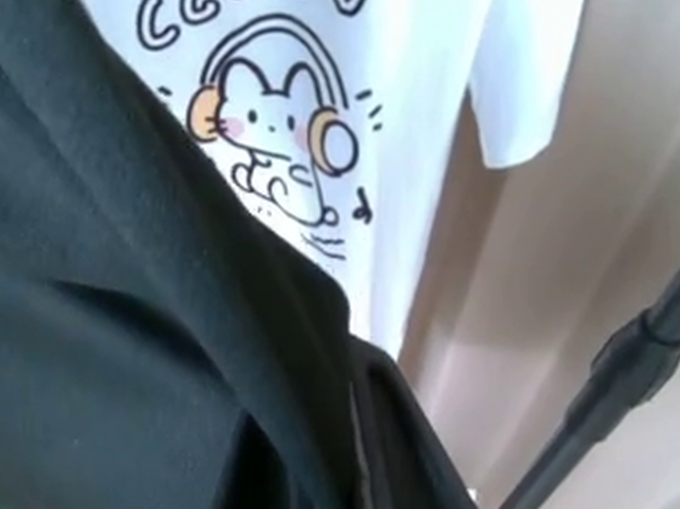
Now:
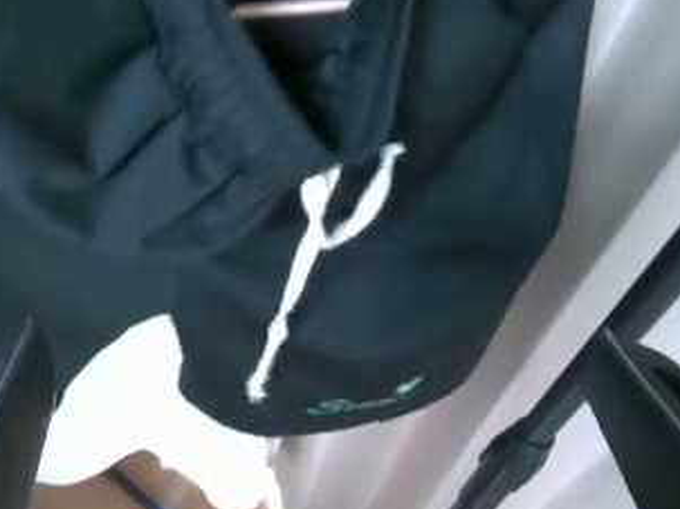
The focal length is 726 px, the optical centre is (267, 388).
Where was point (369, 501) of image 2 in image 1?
[494, 461]
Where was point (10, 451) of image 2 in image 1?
on the gripper
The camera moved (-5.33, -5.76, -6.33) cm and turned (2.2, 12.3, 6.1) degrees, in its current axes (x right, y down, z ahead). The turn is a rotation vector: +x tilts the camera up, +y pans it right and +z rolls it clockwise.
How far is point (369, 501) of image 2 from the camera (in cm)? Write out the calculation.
Match in image 1: (494, 461)
Lens distortion: small
With the camera's turn undone = (494, 461) rotated by (-2.2, -12.3, -6.1) degrees = (340, 470)
Shift in y = 470 - 501 = -31 px
Pixels from centre = 470 - 388 = 82 px
Depth = (focal length * move down - pixels from centre * move ahead) / shift = (726 * (-5.76) - 82 * (-6.33)) / (-31) = (-4181.76 - (-519.06)) / (-31) = -3662.7 / (-31) = 118.2 cm
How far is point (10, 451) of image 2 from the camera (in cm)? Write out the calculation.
Match in image 1: it moves with the camera, so can't triangulate
Depth by eye ~ 11.2 cm
